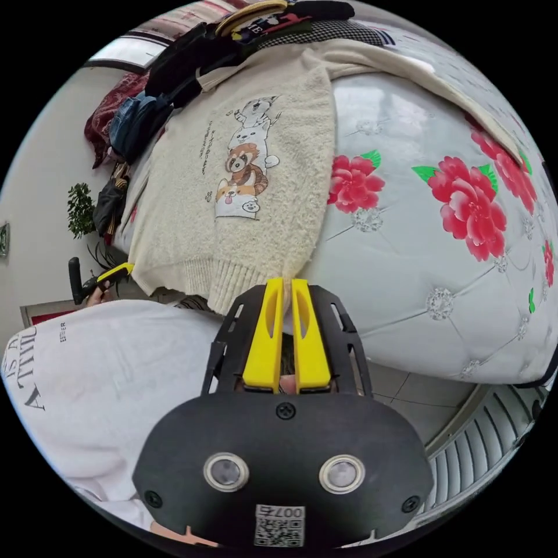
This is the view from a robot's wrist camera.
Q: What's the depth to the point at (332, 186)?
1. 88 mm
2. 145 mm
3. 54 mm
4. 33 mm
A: 2
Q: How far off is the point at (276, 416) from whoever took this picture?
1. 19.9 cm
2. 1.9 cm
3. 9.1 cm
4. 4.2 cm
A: 4
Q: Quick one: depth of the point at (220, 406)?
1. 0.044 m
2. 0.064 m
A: 1
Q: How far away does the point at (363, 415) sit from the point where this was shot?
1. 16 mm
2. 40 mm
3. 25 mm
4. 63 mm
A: 2
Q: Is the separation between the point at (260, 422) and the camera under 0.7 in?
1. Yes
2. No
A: 2
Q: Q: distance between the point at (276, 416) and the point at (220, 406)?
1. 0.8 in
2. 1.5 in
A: 1
